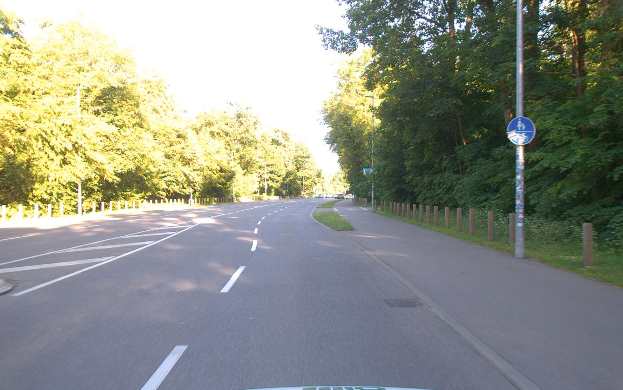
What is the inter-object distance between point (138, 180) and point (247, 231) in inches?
1472

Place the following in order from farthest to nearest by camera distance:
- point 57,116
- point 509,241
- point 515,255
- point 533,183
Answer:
point 57,116 > point 533,183 > point 509,241 > point 515,255

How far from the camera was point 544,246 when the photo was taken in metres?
12.6

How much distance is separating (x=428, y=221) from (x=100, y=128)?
88.6ft

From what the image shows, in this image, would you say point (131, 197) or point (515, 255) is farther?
point (131, 197)

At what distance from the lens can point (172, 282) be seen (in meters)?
9.03

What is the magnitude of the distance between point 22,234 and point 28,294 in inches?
462

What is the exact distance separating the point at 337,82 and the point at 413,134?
4085 cm

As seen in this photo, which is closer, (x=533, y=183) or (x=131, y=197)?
(x=533, y=183)

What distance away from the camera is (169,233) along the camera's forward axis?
18.7 m

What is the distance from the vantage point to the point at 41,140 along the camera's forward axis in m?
33.5

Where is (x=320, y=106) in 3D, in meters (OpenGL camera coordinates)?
(0.53, 10.86, -70.02)

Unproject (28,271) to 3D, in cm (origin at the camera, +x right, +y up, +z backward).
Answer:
(-547, -145, -994)

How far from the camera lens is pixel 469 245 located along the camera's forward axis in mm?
14273

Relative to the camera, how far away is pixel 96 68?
126 feet

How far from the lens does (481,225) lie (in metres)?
18.9

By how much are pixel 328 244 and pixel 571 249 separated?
6.53m

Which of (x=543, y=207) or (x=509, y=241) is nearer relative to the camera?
(x=509, y=241)

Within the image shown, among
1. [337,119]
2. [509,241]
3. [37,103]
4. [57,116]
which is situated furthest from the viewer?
[337,119]

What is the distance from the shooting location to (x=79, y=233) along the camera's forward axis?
18397 millimetres

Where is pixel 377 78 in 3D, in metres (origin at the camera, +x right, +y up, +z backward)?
(3.61, 6.37, -30.85)

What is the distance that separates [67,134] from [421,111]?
2394 cm

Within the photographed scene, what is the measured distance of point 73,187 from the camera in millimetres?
37847
